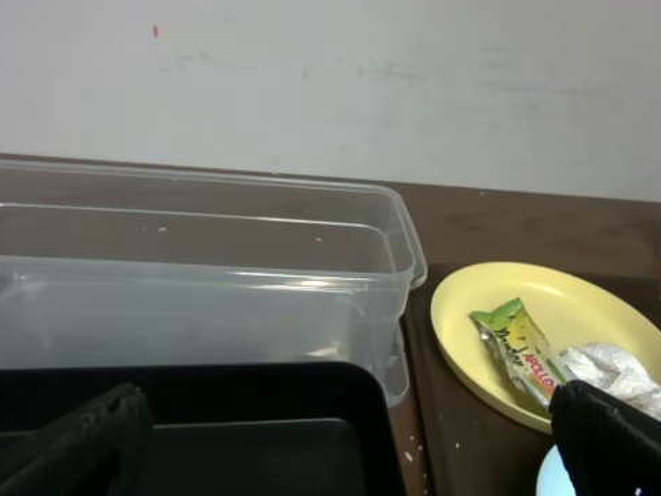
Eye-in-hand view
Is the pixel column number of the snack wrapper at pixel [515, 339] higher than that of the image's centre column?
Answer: yes
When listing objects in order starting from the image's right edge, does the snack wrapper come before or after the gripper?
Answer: before
